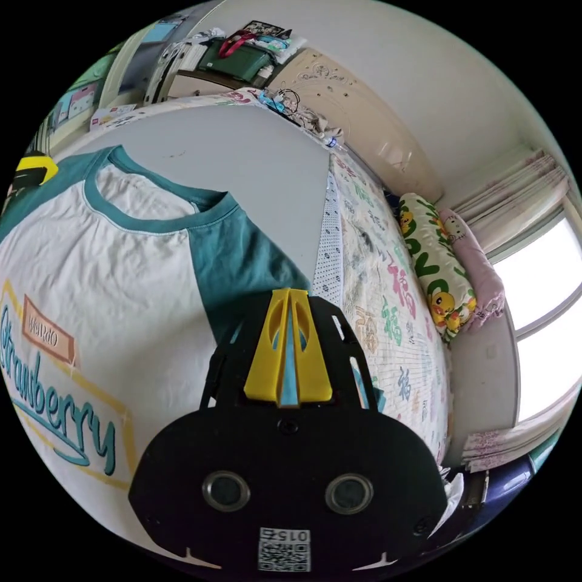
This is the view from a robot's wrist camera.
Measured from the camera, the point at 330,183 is 22.4 in away.
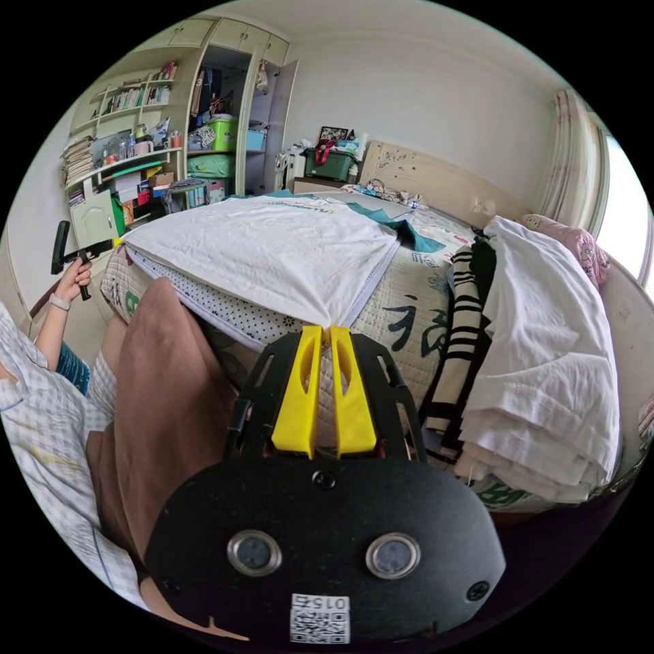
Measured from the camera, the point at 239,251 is 11.1 in away.
